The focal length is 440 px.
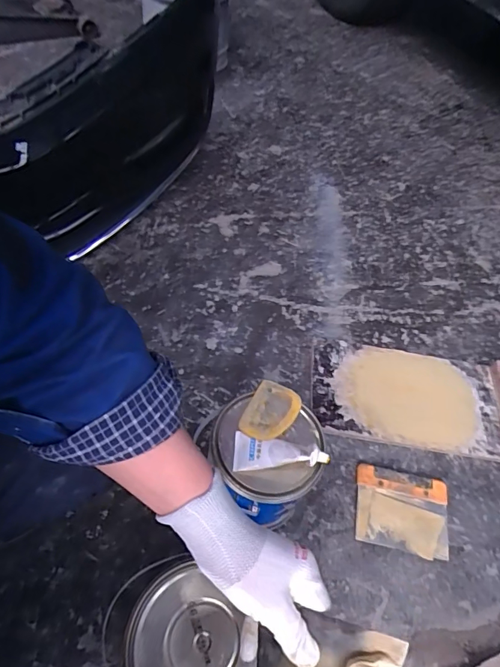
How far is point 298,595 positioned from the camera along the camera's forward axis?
1.156 ft

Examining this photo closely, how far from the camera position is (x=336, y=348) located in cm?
88.7

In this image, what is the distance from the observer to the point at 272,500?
0.552 meters

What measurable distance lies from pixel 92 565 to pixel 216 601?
0.777 feet

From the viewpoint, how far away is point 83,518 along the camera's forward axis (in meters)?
0.656

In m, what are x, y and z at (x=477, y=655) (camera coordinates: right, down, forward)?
(0.317, 0.449, 0.613)

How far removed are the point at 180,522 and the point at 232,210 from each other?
0.904m

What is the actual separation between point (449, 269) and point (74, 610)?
104.9cm

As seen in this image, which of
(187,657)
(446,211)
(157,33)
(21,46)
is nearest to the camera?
(187,657)

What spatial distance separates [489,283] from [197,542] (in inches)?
40.23

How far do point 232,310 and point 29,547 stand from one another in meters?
0.540

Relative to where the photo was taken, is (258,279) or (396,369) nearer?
(396,369)

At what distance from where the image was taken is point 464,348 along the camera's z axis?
0.957m

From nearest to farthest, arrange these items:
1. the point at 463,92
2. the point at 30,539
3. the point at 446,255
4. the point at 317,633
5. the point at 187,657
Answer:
the point at 317,633 → the point at 187,657 → the point at 30,539 → the point at 446,255 → the point at 463,92

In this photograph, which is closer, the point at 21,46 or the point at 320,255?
the point at 320,255

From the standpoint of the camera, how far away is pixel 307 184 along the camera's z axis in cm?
123.8

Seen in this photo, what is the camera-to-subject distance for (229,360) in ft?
2.810

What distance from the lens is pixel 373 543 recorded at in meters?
0.685

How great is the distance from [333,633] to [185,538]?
136mm

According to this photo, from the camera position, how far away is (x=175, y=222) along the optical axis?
1.074m

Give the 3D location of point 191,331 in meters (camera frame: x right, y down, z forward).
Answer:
(-0.117, -0.003, 0.881)

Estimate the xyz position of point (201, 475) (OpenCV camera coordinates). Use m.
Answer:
(-0.040, 0.116, 0.361)
